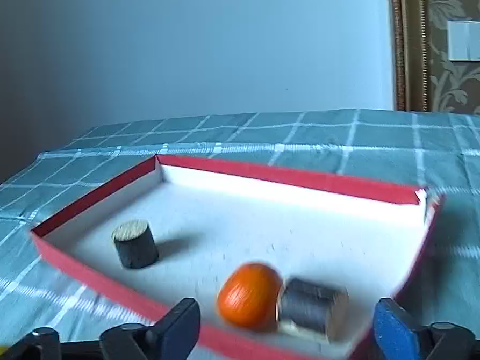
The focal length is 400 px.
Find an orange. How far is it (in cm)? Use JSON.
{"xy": [248, 294], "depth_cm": 23.6}
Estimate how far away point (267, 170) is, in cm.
39.1
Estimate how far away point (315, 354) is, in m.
0.23
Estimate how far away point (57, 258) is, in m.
0.31
